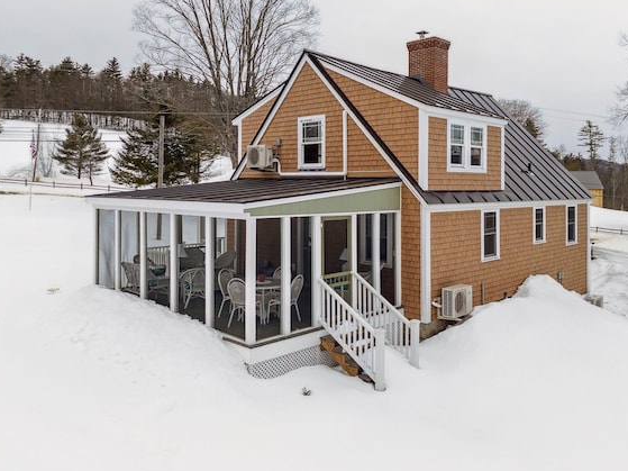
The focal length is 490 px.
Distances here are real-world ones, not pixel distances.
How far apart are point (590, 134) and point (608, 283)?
56274mm

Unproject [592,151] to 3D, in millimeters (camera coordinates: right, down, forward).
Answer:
(39208, -11846, 67249)

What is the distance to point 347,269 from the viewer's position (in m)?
10.5

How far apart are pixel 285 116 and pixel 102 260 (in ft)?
20.1

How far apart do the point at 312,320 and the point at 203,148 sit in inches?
1076

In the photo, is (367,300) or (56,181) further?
(56,181)

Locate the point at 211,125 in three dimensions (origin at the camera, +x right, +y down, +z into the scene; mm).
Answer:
(-5602, -6044, 26844)

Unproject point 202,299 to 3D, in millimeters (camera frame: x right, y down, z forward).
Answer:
(-2523, 1454, 11213)

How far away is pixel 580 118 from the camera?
62.8 m

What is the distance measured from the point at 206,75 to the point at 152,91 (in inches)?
119

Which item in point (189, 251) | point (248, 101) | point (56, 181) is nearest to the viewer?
point (189, 251)

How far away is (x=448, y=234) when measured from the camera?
37.5 feet

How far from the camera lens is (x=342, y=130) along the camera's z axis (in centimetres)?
1246

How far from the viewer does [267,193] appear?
30.1 feet

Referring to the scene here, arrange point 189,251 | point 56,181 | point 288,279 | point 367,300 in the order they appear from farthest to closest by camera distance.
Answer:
point 56,181
point 189,251
point 367,300
point 288,279

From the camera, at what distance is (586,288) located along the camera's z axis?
16878mm

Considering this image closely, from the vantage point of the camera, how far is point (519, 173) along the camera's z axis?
1507 centimetres

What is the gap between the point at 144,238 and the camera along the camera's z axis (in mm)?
10687

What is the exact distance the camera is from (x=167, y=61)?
1015 inches

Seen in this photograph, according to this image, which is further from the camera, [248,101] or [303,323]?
[248,101]

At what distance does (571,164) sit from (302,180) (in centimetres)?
6614

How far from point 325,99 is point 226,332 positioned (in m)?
6.80

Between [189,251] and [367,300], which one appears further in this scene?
[189,251]
